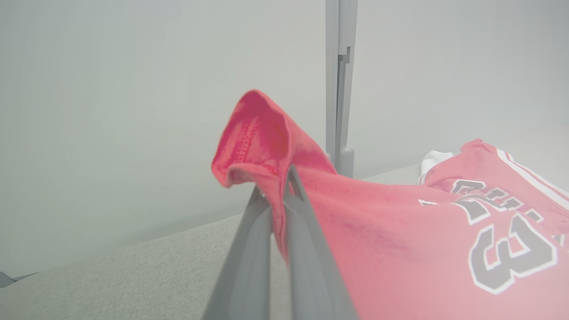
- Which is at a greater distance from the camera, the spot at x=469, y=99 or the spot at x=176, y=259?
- the spot at x=469, y=99
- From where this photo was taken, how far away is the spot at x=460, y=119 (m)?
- 0.613 m
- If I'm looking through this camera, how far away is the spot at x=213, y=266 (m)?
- 0.241 m
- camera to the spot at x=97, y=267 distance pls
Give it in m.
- 0.265 m
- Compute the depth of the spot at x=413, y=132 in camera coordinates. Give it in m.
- 0.604 m
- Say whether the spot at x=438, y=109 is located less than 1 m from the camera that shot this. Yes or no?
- yes
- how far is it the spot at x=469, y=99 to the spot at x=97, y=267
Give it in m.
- 0.864 m
